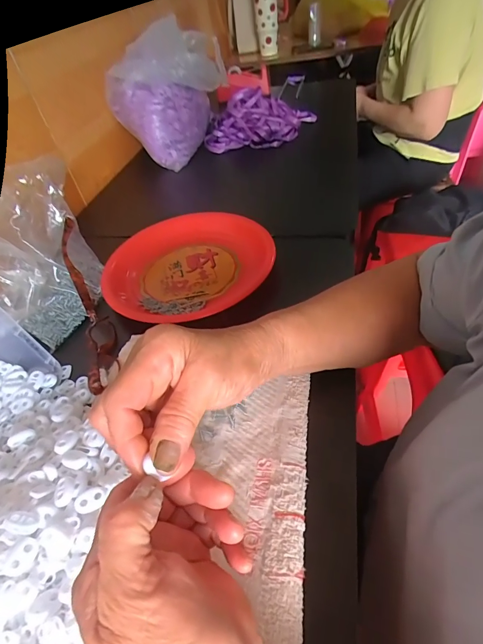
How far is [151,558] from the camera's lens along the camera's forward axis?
17.1 cm

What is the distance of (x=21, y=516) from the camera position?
0.252 m

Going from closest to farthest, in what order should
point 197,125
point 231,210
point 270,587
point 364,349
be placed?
point 270,587
point 364,349
point 197,125
point 231,210

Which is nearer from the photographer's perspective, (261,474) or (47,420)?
(261,474)

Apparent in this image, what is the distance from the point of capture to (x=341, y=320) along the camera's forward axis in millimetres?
310

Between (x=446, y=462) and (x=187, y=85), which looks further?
(x=187, y=85)

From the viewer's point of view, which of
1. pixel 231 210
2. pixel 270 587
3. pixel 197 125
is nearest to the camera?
pixel 270 587

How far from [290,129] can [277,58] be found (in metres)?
0.885

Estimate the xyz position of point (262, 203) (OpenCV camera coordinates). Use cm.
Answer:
(5.3, -30.3, 92.5)

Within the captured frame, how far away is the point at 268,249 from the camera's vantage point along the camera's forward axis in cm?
47.6

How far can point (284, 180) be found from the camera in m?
0.859

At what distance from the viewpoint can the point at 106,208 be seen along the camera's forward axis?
2.764 feet

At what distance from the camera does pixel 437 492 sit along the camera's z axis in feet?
0.769

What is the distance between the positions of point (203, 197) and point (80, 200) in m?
0.301

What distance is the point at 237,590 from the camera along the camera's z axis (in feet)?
0.657

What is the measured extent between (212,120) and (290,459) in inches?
34.14

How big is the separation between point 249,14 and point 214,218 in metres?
1.113

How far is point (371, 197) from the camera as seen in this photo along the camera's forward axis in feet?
3.649

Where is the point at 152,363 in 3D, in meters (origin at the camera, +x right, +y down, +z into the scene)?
(-0.053, 0.025, 0.216)

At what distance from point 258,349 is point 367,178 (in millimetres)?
964

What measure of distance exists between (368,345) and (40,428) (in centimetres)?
31.0

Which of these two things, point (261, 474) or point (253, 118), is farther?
point (253, 118)

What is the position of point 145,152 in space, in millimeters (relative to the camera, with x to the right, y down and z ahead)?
(-203, -359, 762)
